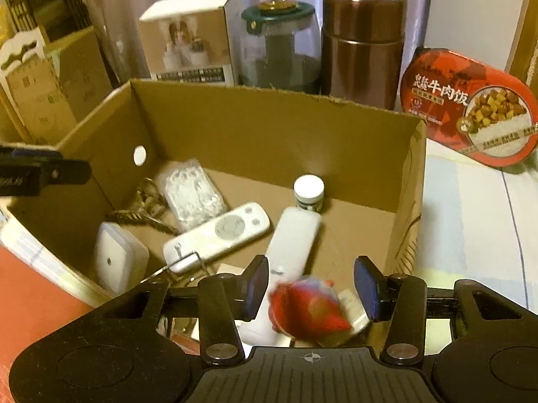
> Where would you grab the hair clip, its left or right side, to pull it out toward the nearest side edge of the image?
Left
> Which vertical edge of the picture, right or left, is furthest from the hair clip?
Right
